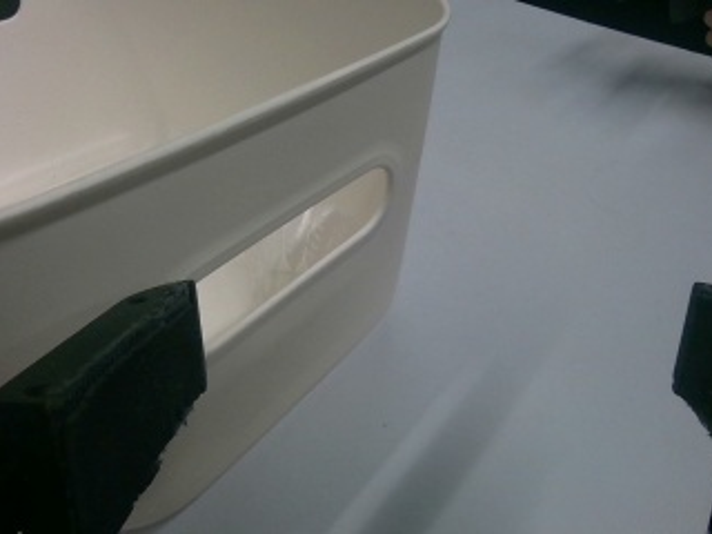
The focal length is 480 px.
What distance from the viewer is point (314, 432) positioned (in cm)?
21.1

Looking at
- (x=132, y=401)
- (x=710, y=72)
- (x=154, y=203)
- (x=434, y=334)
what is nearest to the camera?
(x=132, y=401)

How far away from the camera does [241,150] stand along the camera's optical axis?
103 mm

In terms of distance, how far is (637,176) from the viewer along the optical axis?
34.9 centimetres

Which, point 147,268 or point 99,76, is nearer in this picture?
point 147,268

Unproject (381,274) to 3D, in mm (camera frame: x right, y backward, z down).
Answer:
(11, -203, 3)

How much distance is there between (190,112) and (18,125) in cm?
9.6

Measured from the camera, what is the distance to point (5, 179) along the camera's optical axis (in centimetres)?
30.3

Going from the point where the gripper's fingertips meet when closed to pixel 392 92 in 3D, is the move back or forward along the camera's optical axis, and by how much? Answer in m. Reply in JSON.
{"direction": "forward", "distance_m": 0.022}

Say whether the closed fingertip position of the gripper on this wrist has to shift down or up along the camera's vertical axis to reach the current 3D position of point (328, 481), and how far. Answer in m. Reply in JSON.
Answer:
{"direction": "down", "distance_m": 0.079}

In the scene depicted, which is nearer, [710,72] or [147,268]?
[147,268]

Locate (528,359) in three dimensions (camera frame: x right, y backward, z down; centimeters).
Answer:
(8.7, -23.7, 4.7)

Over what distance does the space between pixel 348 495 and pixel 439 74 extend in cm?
40.4

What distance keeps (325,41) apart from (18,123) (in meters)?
0.207

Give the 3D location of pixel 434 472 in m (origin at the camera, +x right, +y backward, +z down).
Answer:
(0.033, -0.198, 0.086)

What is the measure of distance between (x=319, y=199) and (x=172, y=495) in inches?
4.60

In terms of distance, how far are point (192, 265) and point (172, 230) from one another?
1.3cm

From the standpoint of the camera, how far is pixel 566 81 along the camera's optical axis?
0.462 m

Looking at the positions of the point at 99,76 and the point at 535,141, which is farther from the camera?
the point at 535,141

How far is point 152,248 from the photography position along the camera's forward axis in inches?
3.95

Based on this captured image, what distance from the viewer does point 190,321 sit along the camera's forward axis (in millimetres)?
84

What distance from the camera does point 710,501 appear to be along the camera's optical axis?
0.188 metres

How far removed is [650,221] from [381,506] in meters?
0.260

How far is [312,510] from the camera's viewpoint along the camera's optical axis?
0.189m

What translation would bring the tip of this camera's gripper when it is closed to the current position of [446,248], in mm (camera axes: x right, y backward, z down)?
(37, -182, -19)

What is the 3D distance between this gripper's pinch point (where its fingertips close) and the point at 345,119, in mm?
52

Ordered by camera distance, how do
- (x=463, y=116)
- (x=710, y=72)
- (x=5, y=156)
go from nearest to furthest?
1. (x=5, y=156)
2. (x=463, y=116)
3. (x=710, y=72)
